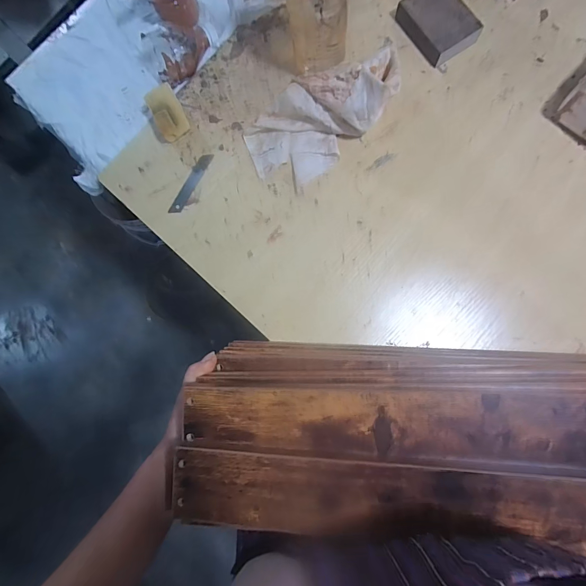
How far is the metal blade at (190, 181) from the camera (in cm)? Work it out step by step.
Endpoints: (208, 154), (174, 213)
Physical size ≈ 9.5 cm
Size in pixels = √((208 - 174)² + (213 - 154)²) = 68 px
Focal length ≈ 340 px
Depth = focal length × physical size / size in pixels = 340 × 9.5 / 68 = 47.5 cm
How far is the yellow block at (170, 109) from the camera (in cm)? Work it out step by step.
Endpoints: (155, 87), (178, 139)
Physical size ≈ 7.9 cm
Size in pixels = √((178 - 155)² + (139 - 87)²) = 57 px
Depth = focal length × physical size / size in pixels = 340 × 7.9 / 57 = 47.1 cm
